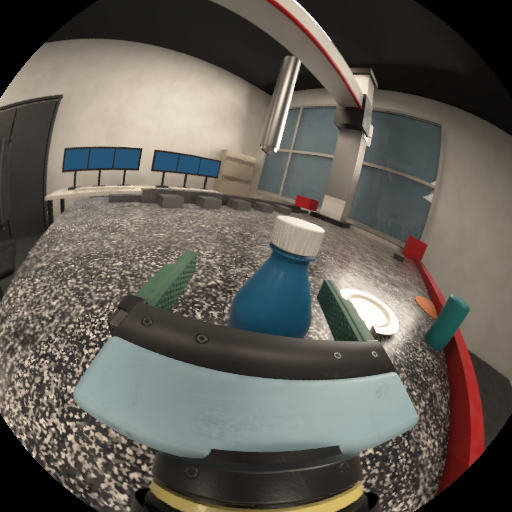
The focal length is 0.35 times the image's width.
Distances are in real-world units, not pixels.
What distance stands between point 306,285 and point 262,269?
0.03 m

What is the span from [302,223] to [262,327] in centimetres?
6.9

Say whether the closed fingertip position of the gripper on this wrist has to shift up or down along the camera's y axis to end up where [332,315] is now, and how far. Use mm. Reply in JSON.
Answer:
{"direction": "down", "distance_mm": 27}

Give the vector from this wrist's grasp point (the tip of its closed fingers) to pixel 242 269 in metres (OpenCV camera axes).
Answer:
(-0.036, 0.015, 0.276)

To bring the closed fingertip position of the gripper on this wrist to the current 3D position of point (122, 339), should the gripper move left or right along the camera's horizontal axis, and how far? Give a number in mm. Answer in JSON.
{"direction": "left", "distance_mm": 46}

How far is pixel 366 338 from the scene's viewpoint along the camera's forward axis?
0.279 ft

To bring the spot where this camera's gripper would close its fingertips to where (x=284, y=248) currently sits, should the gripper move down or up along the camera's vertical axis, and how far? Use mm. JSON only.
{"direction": "up", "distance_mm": 22}

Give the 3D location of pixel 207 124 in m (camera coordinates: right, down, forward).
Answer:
(-0.947, -2.568, 2.802)

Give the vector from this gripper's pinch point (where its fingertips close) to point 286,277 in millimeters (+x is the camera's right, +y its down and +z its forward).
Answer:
(15, -5, -44)

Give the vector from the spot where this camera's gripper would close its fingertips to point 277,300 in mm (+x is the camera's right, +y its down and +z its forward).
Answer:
(9, 9, -45)

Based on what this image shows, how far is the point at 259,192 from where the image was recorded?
387.1cm

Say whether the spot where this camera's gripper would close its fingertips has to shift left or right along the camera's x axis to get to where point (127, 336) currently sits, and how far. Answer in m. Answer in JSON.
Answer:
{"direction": "left", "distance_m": 0.045}

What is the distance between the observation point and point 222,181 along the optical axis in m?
3.41

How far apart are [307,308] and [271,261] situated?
0.04 metres

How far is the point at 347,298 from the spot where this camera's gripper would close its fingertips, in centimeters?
32.6

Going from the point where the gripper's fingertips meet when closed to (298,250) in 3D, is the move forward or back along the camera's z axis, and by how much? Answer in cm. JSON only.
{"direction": "back", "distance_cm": 5.2}

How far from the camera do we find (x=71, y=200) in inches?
68.11

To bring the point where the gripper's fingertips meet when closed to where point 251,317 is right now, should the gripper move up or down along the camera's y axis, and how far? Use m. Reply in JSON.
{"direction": "down", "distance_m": 0.021}

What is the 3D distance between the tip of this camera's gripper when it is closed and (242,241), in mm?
471

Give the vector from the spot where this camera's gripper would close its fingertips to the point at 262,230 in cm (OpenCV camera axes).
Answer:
(2.6, -13.4, 67.0)
